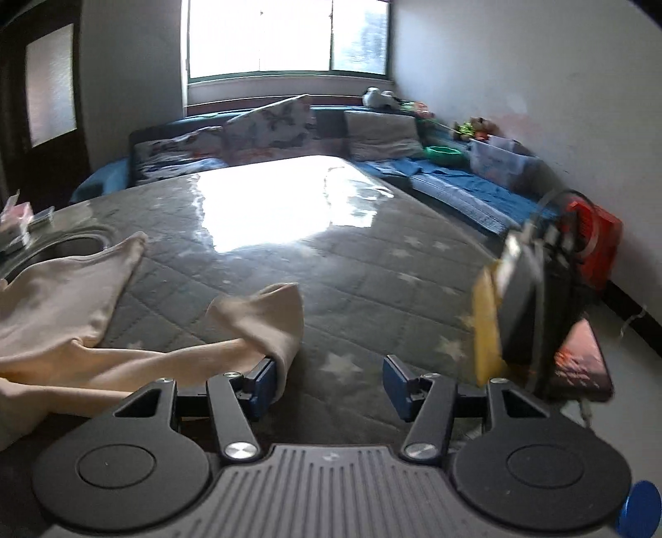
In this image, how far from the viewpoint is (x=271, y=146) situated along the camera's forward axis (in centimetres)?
186.2

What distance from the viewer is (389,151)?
2.05 m

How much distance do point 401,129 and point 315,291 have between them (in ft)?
7.47

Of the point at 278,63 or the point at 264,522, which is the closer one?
the point at 264,522

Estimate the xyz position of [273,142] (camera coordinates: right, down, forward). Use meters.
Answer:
(-0.384, -0.964, 1.859)

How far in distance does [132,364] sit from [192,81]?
114.27 inches

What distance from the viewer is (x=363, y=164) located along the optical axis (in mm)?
1905

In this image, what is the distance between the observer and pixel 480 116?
74.71 inches

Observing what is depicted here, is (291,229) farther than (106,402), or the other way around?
(291,229)

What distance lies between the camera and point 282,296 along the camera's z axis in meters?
0.18

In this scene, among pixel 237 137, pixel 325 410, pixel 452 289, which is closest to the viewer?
pixel 325 410

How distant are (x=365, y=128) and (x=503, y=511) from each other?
2382 millimetres

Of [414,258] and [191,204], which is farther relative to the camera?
[191,204]

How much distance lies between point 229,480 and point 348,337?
0.617 feet

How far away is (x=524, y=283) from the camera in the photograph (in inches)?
6.31

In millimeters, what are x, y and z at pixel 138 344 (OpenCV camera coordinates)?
(-158, 46, 215)

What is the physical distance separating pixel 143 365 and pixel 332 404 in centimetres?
12.0

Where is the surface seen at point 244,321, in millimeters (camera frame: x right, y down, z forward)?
(-48, 18, 165)

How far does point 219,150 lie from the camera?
5.836ft

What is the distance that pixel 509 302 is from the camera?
0.18m

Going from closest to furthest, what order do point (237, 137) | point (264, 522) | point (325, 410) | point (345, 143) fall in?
1. point (264, 522)
2. point (325, 410)
3. point (237, 137)
4. point (345, 143)

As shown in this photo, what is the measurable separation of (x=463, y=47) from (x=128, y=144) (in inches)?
104.48

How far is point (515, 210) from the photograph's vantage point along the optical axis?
1.36 meters
